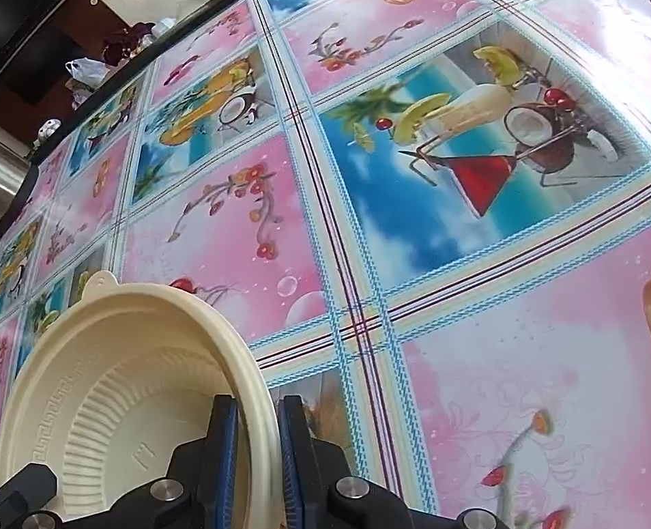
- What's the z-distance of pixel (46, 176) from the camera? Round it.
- Approximately 47 cm.
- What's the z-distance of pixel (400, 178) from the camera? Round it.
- Approximately 18 cm.
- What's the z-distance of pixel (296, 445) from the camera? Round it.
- Approximately 9 cm.
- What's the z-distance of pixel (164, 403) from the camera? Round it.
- Approximately 16 cm.
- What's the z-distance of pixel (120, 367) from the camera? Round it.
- Approximately 16 cm.
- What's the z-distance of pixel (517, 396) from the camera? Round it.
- Approximately 12 cm.
